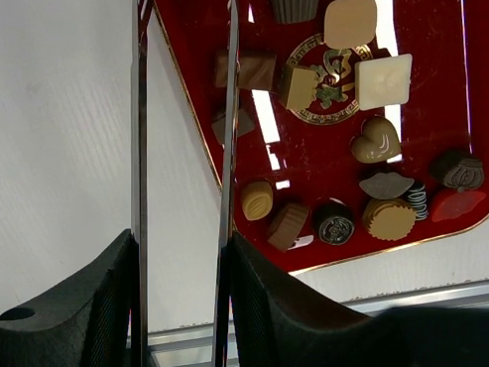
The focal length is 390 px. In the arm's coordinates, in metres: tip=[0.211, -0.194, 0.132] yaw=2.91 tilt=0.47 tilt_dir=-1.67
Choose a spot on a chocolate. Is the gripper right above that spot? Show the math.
Chocolate: at (456, 169)
Where the gripper would land: (194, 149)
Offset right in the image ≈ 0.161 m
Offset up in the image ≈ -0.002 m
Image right, in the arm's axes = (cos(yaw), sin(yaw)) = (cos(2.91), sin(2.91)) = (-0.973, 0.230)
Image up, in the arm's axes = (-sin(yaw), cos(yaw)) = (-0.230, -0.973)
Move = offset right · image right + offset up · image up = 0.161 · (-0.973, 0.230) + (-0.002) · (-0.230, -0.973) = (-0.156, 0.039) m
Target = tip + move = (0.211, -0.194) + (-0.156, 0.039) = (0.055, -0.155) m
Length of the move = √((-0.156)² + 0.039²) = 0.161 m
Lined up (within 0.02 m)? 0.161 ≥ 0.02, so no
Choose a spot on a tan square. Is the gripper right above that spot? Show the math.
Tan square: at (350, 17)
Where the gripper would land: (194, 149)
Offset right in the image ≈ 0.084 m
Offset up in the image ≈ 0.081 m
Image right, in the arm's axes = (cos(yaw), sin(yaw)) = (cos(2.91), sin(2.91)) = (-0.973, 0.230)
Image up, in the arm's axes = (-sin(yaw), cos(yaw)) = (-0.230, -0.973)
Move = offset right · image right + offset up · image up = 0.084 · (-0.973, 0.230) + 0.081 · (-0.230, -0.973) = (-0.100, -0.059) m
Target = tip + move = (0.211, -0.194) + (-0.100, -0.059) = (0.111, -0.253) m
Length of the move = √((-0.100)² + (-0.059)²) = 0.116 m
Lined up (within 0.02 m)? 0.116 ≥ 0.02, so no
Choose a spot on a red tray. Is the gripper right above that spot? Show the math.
Red tray: at (447, 7)
Where the gripper would land: (194, 149)
Offset right in the image ≈ 0.139 m
Offset up in the image ≈ 0.087 m
Image right, in the arm's axes = (cos(yaw), sin(yaw)) = (cos(2.91), sin(2.91)) = (-0.973, 0.230)
Image up, in the arm's axes = (-sin(yaw), cos(yaw)) = (-0.230, -0.973)
Move = offset right · image right + offset up · image up = 0.139 · (-0.973, 0.230) + 0.087 · (-0.230, -0.973) = (-0.155, -0.053) m
Target = tip + move = (0.211, -0.194) + (-0.155, -0.053) = (0.056, -0.247) m
Length of the move = √((-0.155)² + (-0.053)²) = 0.164 m
Lined up (within 0.02 m)? 0.164 ≥ 0.02, so no
